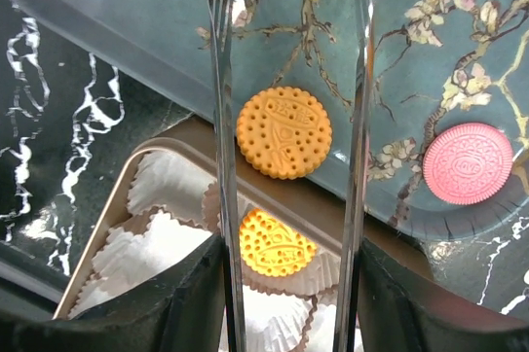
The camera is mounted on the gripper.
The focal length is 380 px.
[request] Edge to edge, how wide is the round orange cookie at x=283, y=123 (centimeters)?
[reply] around 4.6 centimeters
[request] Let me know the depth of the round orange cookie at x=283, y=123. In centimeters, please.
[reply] around 18.8 centimeters
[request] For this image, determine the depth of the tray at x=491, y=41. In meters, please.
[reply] around 0.180 meters
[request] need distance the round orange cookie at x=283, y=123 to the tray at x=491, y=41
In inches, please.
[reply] around 4.2 inches
